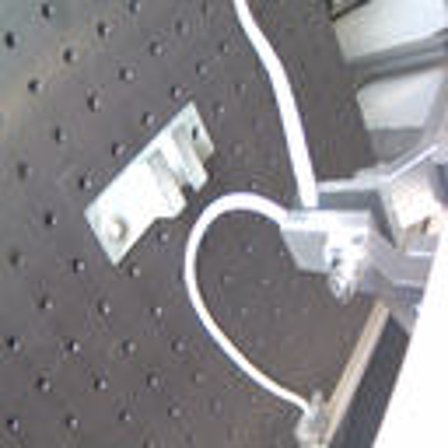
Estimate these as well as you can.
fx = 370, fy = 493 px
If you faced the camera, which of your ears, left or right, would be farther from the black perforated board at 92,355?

Left

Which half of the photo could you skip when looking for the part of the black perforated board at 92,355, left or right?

Right

